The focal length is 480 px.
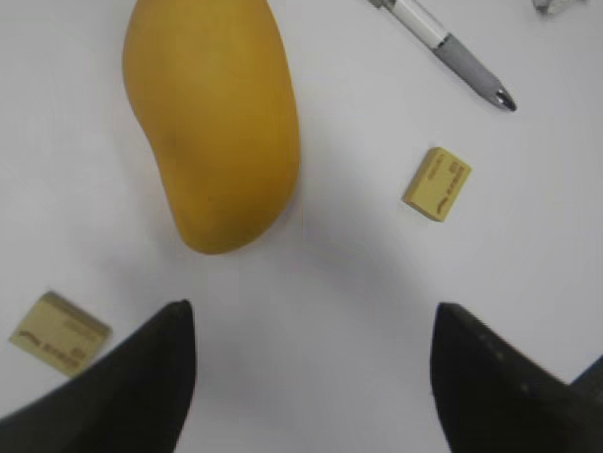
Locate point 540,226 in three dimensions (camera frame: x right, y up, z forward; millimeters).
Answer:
(129, 0, 264)

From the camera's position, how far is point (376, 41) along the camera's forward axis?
0.236 metres

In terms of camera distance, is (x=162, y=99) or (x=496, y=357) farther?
(x=162, y=99)

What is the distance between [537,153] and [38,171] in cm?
24.5

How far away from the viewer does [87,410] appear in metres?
0.075

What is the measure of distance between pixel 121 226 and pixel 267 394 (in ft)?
0.341

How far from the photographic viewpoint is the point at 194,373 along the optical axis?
12.0 centimetres

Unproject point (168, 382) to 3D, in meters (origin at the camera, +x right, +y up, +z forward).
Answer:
(-0.027, -0.032, 0.101)

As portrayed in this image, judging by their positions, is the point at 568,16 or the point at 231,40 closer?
the point at 231,40

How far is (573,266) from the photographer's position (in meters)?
0.271

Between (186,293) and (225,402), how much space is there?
0.055m

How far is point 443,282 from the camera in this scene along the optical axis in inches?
9.97

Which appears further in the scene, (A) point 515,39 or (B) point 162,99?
(A) point 515,39

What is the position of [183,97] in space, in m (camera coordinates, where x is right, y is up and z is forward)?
(-0.042, 0.045, 0.170)

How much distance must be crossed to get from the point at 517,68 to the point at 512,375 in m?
0.216

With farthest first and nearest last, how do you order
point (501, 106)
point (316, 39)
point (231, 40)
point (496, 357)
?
point (501, 106)
point (316, 39)
point (231, 40)
point (496, 357)

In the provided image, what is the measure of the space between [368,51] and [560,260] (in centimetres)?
15.4

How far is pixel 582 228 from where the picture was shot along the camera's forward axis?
270mm

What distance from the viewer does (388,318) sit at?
24.8cm

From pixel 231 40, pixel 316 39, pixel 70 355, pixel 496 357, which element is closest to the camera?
pixel 496 357

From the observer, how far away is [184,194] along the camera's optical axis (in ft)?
0.601

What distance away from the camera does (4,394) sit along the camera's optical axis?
0.210 metres

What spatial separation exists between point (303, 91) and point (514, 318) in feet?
0.541
